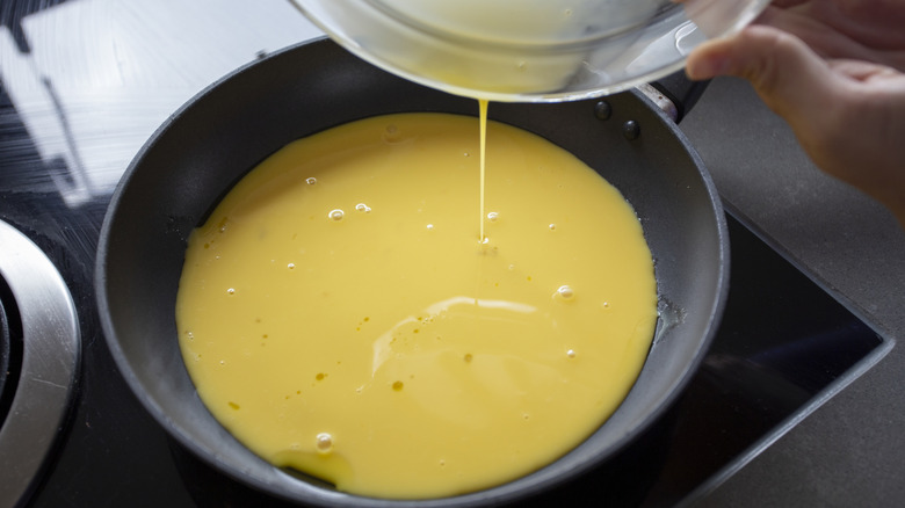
<question>Which would the camera see as farther away: point (65, 409) or point (157, 23)?
Options: point (65, 409) | point (157, 23)</question>
<answer>point (157, 23)</answer>
<question>Depth ordering question: point (373, 367) in front of point (357, 146) relative to the camera?
Options: Yes | No</question>
<answer>Yes</answer>
<question>Give the depth of the yellow liquid egg at (417, 305) relative to the camera.
Options: 85 centimetres | 19 centimetres | 52 centimetres | 31 centimetres</question>
<answer>52 centimetres</answer>
